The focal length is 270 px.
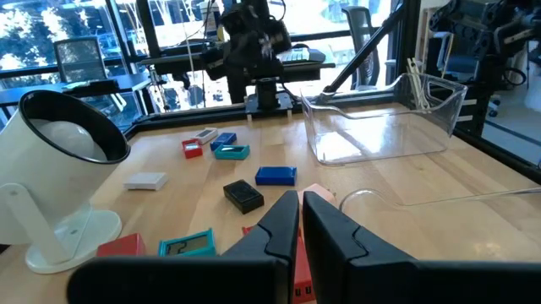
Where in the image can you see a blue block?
(275,176)

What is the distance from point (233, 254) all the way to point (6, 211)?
331 millimetres

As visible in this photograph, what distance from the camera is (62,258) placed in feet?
1.008

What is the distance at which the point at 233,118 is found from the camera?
2.472 ft

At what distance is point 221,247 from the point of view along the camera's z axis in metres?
0.321

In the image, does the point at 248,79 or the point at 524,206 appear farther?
the point at 248,79

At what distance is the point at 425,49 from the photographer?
72.0 centimetres

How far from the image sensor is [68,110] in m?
0.320

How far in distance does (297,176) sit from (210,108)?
0.484m

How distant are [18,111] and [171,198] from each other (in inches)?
8.62

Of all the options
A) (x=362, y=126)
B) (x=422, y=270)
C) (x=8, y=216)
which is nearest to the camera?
(x=422, y=270)

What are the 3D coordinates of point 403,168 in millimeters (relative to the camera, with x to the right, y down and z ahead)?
(209, 22, 436)

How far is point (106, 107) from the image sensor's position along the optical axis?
277.7 cm

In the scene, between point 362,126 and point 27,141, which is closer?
point 27,141

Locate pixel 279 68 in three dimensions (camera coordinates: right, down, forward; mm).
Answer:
(16, -221, 701)

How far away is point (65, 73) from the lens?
8.441ft

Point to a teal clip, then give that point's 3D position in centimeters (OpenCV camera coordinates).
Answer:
(231, 151), at (-8.4, -0.6, 54.7)

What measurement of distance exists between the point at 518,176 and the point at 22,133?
59.7 centimetres

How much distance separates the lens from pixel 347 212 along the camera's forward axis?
0.355m
